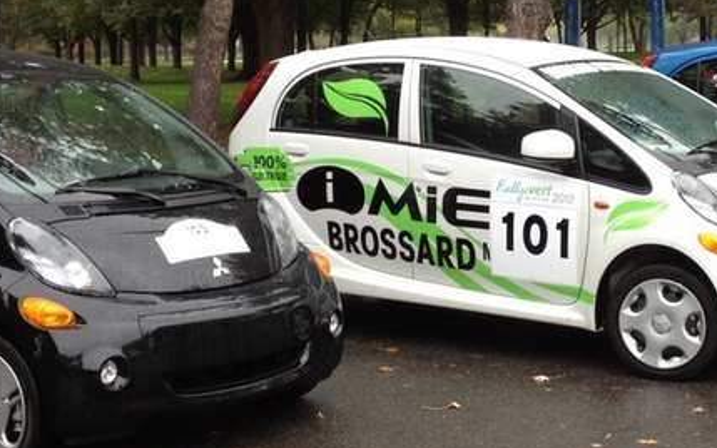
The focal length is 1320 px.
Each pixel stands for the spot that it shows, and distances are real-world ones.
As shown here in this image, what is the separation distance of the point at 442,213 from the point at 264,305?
77.1 inches

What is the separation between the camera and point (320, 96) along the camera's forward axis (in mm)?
7603

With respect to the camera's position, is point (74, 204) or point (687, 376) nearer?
point (74, 204)

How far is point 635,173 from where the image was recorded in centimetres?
646

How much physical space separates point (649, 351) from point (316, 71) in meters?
2.58

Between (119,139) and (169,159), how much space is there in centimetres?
23

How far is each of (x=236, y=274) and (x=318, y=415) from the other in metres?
0.95

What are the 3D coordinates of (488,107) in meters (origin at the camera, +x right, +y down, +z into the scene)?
(0.70, -0.62, 6.97)

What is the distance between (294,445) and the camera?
5531mm

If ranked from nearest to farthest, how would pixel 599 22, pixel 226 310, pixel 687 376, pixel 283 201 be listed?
1. pixel 226 310
2. pixel 687 376
3. pixel 283 201
4. pixel 599 22

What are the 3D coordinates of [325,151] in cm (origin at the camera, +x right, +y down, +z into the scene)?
(-19, -41, 749)

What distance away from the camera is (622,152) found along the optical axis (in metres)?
6.50

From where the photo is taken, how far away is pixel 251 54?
127 feet

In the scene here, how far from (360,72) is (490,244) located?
132cm

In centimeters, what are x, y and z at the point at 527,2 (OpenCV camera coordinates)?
(167, -219, 1287)

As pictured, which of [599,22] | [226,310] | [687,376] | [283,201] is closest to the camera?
[226,310]

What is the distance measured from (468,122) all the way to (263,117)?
4.58 ft

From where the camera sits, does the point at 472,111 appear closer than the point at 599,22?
Yes

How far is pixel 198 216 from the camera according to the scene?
5.42 metres

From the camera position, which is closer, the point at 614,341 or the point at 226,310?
the point at 226,310

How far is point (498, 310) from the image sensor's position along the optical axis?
272 inches

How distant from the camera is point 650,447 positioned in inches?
213

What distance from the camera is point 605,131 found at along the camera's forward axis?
6.57 meters
